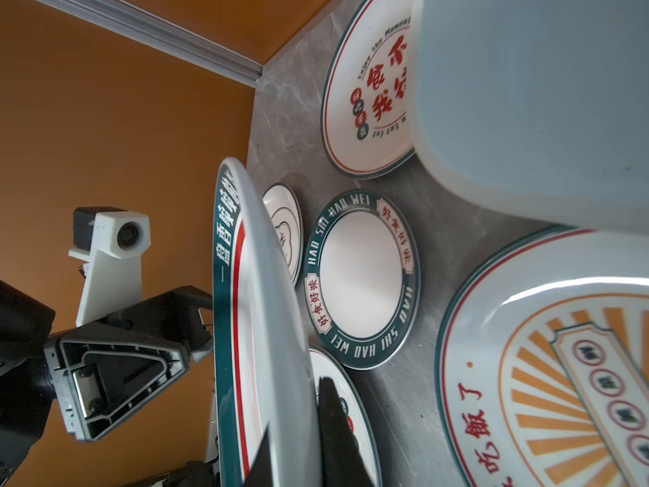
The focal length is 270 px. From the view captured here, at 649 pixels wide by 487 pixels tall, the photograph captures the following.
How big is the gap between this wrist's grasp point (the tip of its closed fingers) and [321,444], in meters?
0.028

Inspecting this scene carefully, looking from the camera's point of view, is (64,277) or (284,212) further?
(64,277)

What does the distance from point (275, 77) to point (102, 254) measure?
0.493 m

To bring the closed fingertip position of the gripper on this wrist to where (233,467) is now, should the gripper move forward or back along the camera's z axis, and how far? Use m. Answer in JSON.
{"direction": "forward", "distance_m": 0.090}

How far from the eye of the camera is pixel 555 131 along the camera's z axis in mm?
175

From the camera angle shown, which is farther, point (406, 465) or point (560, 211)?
point (406, 465)

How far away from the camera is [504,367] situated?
196mm

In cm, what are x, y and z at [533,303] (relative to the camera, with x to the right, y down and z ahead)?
(13.1, 3.5, 18.3)

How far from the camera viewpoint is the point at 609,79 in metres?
0.159

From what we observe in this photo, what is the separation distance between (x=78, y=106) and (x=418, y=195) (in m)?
0.651

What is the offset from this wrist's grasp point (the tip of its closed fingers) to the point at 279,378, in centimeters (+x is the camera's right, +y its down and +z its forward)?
(-0.4, -1.5, -2.4)

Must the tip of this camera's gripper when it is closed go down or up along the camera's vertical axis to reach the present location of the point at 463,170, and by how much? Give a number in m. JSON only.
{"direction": "up", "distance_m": 0.081}

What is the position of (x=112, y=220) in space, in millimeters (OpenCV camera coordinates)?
(-154, -15, 188)

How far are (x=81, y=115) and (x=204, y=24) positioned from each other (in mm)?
300

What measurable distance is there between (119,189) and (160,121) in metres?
0.162

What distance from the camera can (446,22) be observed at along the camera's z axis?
0.548 ft

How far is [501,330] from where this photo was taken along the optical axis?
196 mm

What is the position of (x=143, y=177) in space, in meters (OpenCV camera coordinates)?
(-0.398, -0.137, 0.570)

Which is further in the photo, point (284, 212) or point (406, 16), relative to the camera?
point (284, 212)

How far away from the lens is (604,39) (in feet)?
0.528

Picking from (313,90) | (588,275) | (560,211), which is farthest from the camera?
(313,90)

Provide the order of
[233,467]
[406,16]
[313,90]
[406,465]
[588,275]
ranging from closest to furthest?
[588,275]
[233,467]
[406,465]
[406,16]
[313,90]

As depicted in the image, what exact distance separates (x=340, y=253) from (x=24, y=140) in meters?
0.617

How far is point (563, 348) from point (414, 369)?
11.4cm

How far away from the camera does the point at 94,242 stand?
0.619 ft

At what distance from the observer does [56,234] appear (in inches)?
19.95

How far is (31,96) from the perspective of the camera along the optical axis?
18.18 inches
